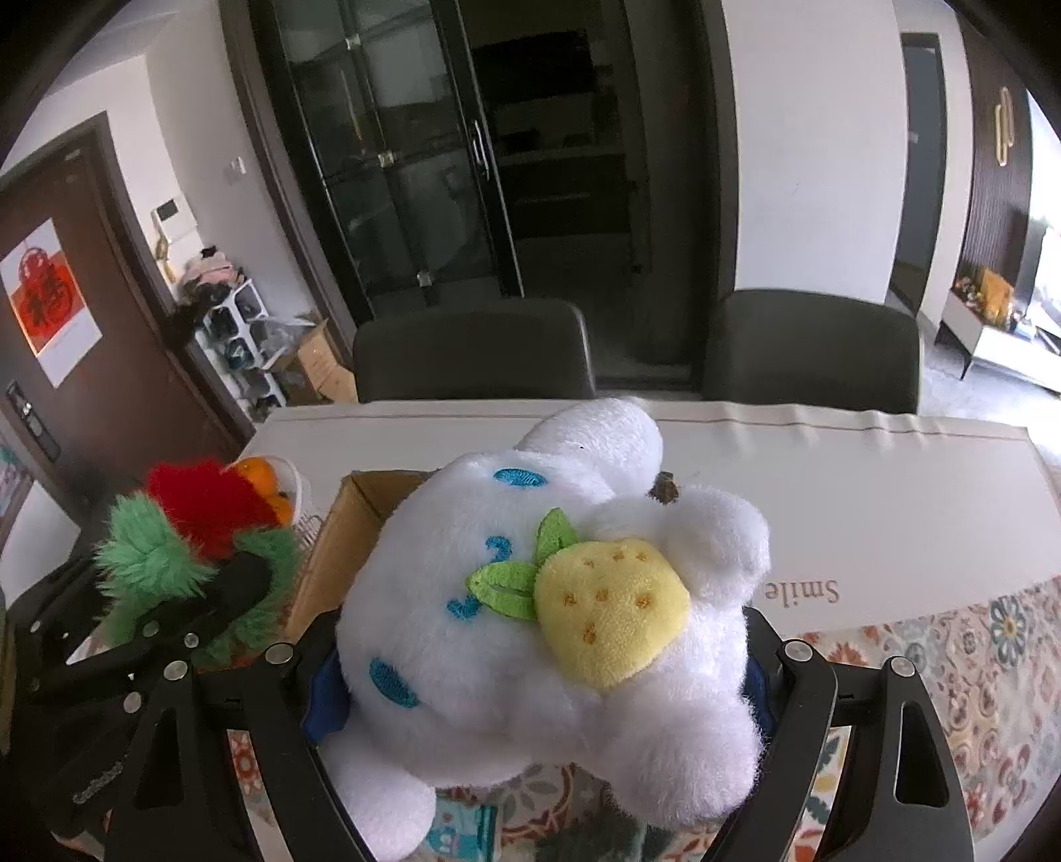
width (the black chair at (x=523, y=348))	12.4 centimeters.
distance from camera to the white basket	41.9 centimeters.
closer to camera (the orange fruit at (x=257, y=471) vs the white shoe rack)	The orange fruit.
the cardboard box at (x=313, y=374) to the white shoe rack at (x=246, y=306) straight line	46.3 centimeters.
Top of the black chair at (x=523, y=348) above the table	10.7 centimeters.
